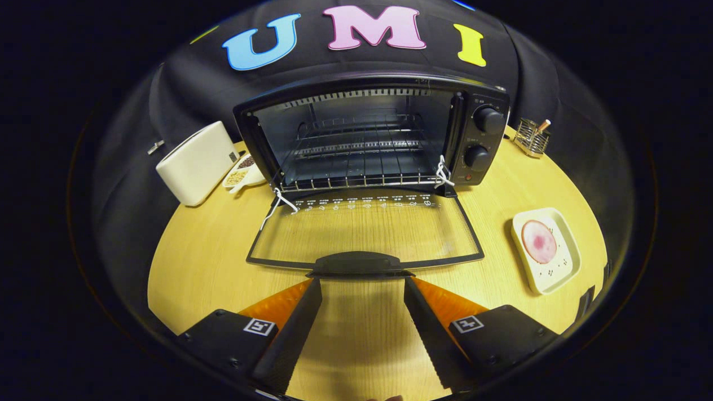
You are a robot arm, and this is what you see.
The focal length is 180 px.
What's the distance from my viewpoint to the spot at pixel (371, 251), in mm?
That's 223mm.
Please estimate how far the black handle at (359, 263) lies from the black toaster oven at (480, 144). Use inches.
Around 9.1in, point to point.
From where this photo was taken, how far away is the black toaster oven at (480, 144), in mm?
It's roughly 197mm from the lens.
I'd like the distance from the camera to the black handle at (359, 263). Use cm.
I'd estimate 18.8cm.
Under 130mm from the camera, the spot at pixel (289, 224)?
no
